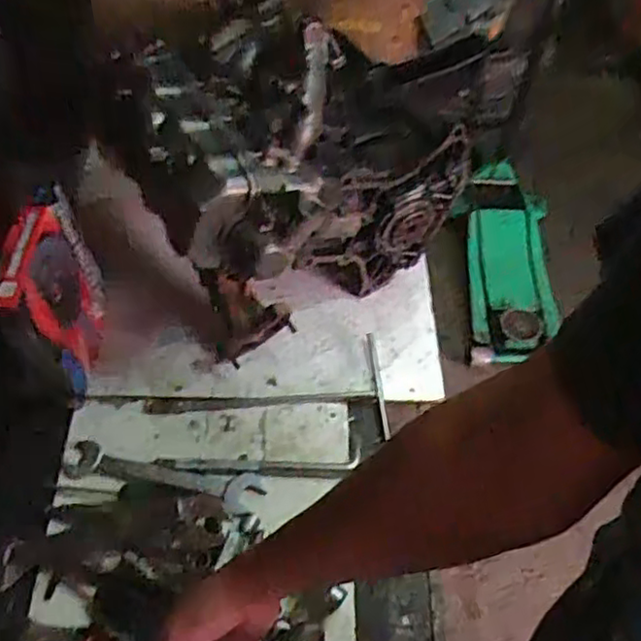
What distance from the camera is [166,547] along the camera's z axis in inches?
30.00

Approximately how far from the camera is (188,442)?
88.1 cm

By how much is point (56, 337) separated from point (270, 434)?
298 mm

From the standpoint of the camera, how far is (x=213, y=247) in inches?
29.71

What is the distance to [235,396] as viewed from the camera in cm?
93.1

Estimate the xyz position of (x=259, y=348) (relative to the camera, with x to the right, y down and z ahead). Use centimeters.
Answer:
(-8.5, 3.9, 95.4)

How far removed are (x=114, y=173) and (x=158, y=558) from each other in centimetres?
61.1

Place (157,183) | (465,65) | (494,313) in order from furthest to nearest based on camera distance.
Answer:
(494,313)
(465,65)
(157,183)

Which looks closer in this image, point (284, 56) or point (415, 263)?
point (284, 56)

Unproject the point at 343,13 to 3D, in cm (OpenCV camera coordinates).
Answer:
(3.6, -48.5, 113.1)

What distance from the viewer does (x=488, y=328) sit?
1.82 m

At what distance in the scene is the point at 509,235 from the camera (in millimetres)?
1975

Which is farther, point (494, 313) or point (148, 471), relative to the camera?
point (494, 313)

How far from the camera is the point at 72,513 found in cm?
78.0

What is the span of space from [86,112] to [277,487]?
525 millimetres

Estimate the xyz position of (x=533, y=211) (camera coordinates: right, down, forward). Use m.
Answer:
(0.624, -0.316, 2.048)

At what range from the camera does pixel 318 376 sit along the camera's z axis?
94.5 centimetres

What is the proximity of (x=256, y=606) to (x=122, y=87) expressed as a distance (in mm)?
607

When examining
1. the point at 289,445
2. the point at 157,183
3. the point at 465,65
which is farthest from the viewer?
the point at 465,65

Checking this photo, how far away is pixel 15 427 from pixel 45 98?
1.325 ft

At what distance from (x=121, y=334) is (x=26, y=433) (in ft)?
0.67

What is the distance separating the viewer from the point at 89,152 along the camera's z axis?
3.392 feet

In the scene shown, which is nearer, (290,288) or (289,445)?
(289,445)
